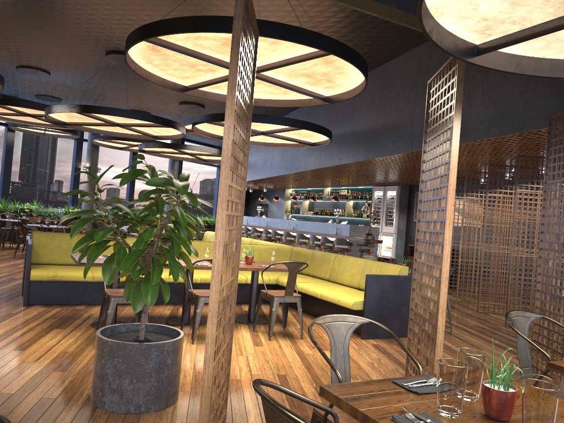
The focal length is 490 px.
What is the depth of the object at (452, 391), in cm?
167.5
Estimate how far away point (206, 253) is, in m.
5.952
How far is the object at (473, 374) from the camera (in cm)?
185.6
